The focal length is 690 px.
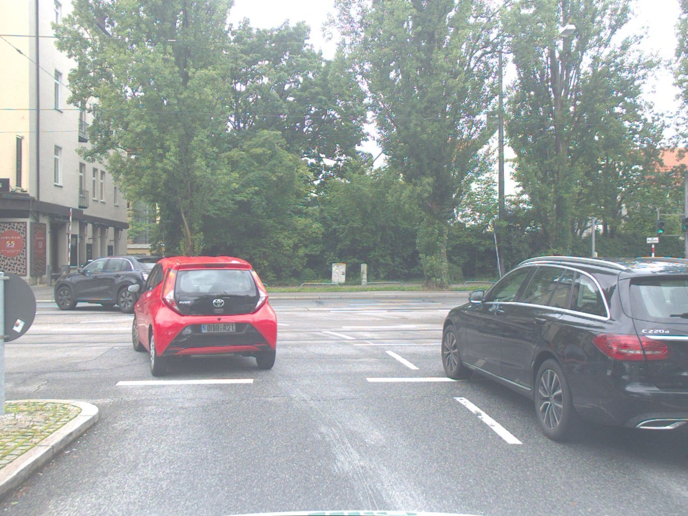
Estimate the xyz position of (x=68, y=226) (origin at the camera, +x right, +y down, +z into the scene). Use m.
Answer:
(-17.09, -1.88, 42.65)

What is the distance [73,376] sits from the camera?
29.0 ft

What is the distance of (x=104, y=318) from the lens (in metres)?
17.2

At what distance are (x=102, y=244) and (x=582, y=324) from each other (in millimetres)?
52101

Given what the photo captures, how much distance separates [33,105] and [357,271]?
20.0 m

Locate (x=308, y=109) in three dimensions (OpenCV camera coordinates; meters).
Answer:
(-2.39, -9.39, 46.02)

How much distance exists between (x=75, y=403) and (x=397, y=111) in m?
23.5

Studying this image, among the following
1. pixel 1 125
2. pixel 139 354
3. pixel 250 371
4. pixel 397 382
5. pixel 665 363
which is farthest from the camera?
pixel 1 125

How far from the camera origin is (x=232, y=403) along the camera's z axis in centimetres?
721

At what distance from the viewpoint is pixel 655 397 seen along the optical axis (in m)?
4.67

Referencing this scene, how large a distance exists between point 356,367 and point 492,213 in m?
30.9

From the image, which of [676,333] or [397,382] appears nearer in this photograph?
[676,333]

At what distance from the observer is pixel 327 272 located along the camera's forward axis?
130ft

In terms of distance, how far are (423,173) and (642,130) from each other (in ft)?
58.6

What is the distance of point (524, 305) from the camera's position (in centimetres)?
717

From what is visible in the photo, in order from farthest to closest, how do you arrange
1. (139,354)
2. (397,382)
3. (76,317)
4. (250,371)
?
(76,317), (139,354), (250,371), (397,382)

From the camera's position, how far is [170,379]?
8.49 m

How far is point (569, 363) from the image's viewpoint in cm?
585

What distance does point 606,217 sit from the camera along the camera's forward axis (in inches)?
1577

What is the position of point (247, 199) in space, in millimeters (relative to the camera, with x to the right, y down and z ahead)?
(-5049, -2941, 36380)

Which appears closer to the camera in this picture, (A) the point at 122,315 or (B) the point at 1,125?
(A) the point at 122,315

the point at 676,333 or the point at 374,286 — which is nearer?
the point at 676,333

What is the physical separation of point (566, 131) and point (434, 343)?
28.3 meters
